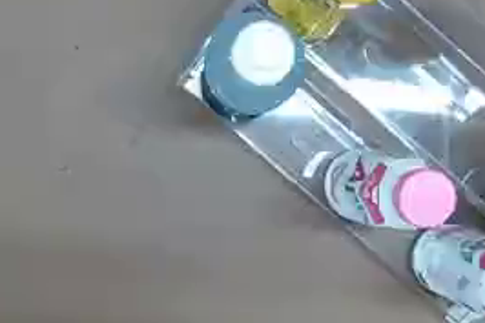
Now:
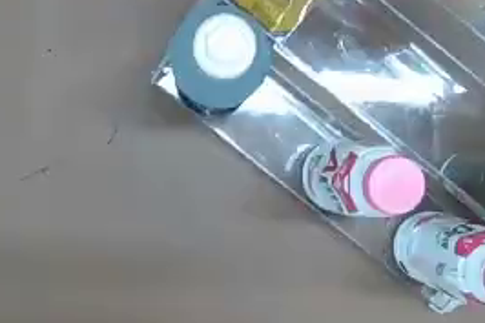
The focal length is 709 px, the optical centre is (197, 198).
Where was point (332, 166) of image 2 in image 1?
[359, 176]
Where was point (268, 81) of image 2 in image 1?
[297, 87]
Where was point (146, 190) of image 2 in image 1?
[168, 192]
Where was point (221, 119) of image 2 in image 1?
[244, 123]
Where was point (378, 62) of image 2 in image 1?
[404, 72]
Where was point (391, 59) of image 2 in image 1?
[416, 69]
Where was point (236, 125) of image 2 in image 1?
[257, 129]
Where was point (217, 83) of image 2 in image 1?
[255, 89]
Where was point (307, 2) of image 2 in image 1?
[345, 12]
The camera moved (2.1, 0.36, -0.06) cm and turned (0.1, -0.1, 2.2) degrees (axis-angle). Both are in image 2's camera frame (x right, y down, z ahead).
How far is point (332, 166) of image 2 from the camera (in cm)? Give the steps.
Match in image 1: (359, 176)
Lens distortion: small
Without the rotation = (359, 176) rotated by (-0.1, 0.1, -2.2) degrees = (359, 171)
Shift in x = 359 - 332 = 27 px
Pixels from centre = 359 - 197 = 162 px
Depth = (focal length × move right - pixels from centre × move ahead) / shift = (709 × 2.1 - 162 × (-0.06)) / 27 = (1488.9 - (-9.72)) / 27 = 1498.62 / 27 = 55.5 cm
